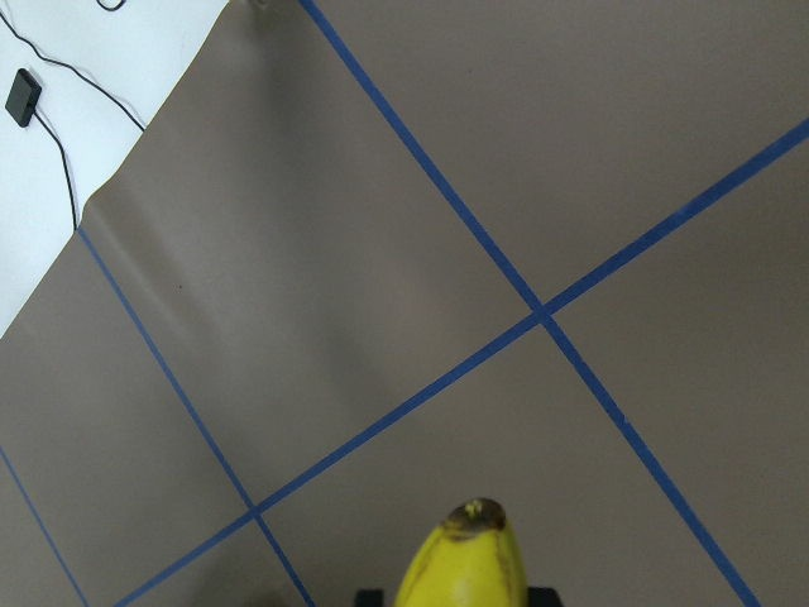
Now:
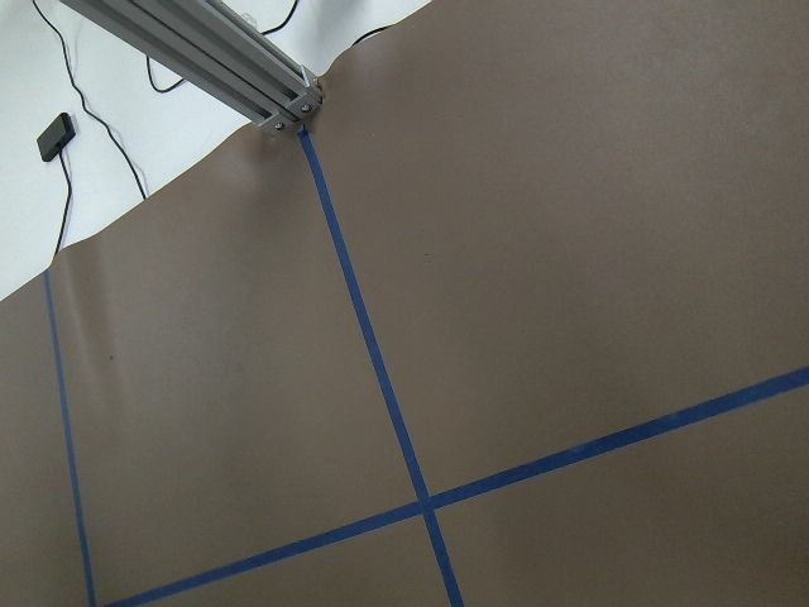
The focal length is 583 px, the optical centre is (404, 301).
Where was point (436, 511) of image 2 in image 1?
[554, 315]
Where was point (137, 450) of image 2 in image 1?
[239, 361]
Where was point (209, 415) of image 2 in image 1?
[298, 305]
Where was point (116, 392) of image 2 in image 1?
[198, 316]
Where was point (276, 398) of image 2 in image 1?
[360, 267]
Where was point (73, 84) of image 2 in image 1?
[17, 34]
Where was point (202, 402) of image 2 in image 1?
[287, 296]
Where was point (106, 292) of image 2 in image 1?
[149, 226]
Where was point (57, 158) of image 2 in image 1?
[34, 119]
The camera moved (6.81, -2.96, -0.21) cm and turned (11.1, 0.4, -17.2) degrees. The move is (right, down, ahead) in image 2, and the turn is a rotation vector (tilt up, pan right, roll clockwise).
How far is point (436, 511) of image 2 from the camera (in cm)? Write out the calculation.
Same point in image 1: (554, 315)
Lens distortion: small
With the camera's turn undone = (554, 315) rotated by (-11.1, -0.4, 17.2) degrees = (526, 473)
Parallax in x = 526 - 436 = 90 px
Pixels from centre = 526 - 404 = 122 px
Depth = (focal length × move right - pixels from centre × move ahead) / parallax = (583 × 6.81 - 122 × (-0.21)) / 90 = (3970.23 - (-25.62)) / 90 = 3995.85 / 90 = 44.4 cm
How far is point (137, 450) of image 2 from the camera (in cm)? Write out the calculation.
Same point in image 1: (239, 361)
Lens distortion: small
With the camera's turn undone = (239, 361) rotated by (-11.1, -0.4, 17.2) degrees = (202, 422)
Parallax in x = 202 - 137 = 65 px
Pixels from centre = 202 - 404 = -202 px
Depth = (focal length × move right - pixels from centre × move ahead) / parallax = (583 × 6.81 - (-202) × (-0.21)) / 65 = (3970.23 - 42.42) / 65 = 3927.81 / 65 = 60.4 cm
